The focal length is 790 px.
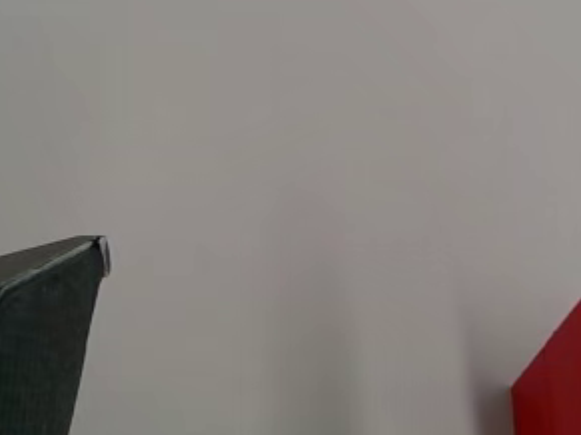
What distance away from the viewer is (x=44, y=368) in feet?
0.270

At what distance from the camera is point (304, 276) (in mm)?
189

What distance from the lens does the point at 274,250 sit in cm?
19.2

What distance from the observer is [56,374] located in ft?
0.280

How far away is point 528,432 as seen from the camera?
6.55 inches

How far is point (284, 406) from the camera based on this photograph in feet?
0.541

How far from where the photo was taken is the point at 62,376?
0.285 feet

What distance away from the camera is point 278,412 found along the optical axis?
164 mm
